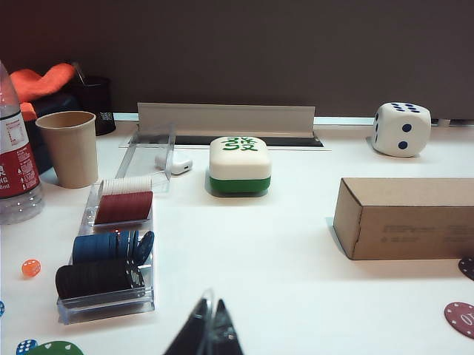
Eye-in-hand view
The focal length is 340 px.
<question>Along its longest axis, how long is the paper cup?</question>
<answer>10.9 cm</answer>
<question>distance the box at (404, 219) and the bottle at (15, 162)</question>
<answer>42.1 cm</answer>
<question>What's the depth to the bottle?</question>
<answer>37.5 cm</answer>
